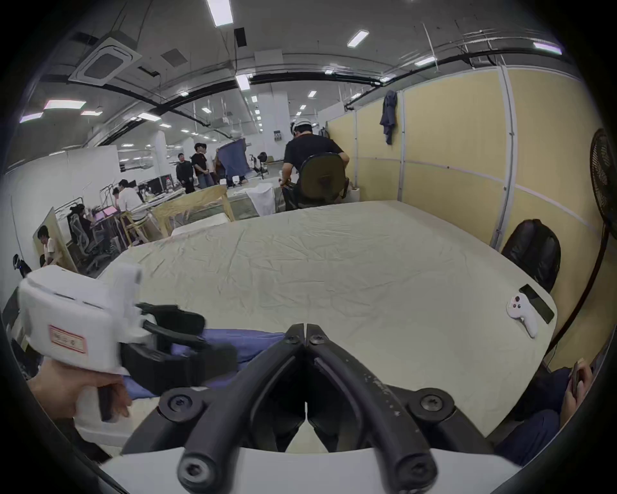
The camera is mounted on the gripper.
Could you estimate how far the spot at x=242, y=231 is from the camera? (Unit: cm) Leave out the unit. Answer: 85.7
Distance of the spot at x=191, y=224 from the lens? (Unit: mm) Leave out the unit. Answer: 1262
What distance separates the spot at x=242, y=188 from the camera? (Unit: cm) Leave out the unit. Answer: 221.2
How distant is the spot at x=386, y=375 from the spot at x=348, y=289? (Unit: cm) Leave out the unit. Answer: 23.0
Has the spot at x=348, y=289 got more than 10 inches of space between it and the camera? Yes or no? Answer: yes
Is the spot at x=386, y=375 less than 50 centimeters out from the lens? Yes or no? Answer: yes
